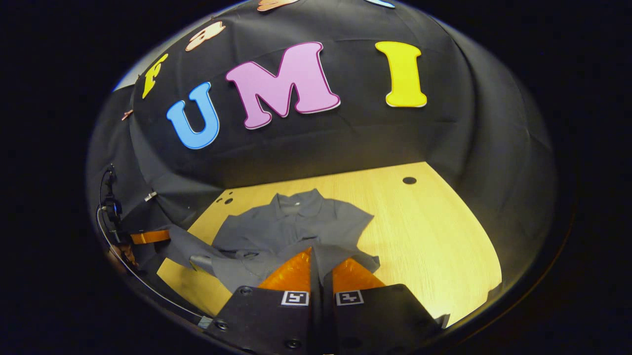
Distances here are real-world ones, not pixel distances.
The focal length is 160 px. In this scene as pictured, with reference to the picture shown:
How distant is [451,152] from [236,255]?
35.65 inches

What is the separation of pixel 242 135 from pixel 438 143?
0.814 meters

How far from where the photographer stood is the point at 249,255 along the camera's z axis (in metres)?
0.344

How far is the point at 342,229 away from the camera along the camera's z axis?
1.270 feet

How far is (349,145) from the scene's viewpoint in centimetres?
57.5

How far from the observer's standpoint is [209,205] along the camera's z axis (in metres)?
0.777

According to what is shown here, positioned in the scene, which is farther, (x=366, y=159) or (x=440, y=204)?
(x=366, y=159)

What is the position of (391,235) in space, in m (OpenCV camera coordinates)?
(0.187, 0.154, 0.344)

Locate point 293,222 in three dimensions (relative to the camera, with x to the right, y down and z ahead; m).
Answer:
(-0.076, 0.147, 0.479)

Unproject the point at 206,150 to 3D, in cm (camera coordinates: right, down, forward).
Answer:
(-50.4, -15.9, 57.7)

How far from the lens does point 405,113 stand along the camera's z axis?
44.7 centimetres

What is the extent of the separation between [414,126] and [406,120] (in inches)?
1.93

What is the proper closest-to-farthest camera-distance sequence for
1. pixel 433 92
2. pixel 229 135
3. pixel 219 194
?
1. pixel 433 92
2. pixel 229 135
3. pixel 219 194

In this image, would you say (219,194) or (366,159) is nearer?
(366,159)

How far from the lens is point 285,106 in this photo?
460 mm

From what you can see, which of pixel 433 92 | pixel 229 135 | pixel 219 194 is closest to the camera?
pixel 433 92

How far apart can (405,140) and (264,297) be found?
0.657 m

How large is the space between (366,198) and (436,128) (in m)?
0.440

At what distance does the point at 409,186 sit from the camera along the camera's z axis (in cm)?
49.7

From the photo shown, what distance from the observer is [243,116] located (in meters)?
0.479

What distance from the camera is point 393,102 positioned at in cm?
42.5

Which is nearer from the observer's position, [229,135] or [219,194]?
[229,135]

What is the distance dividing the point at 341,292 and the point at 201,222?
0.789 meters
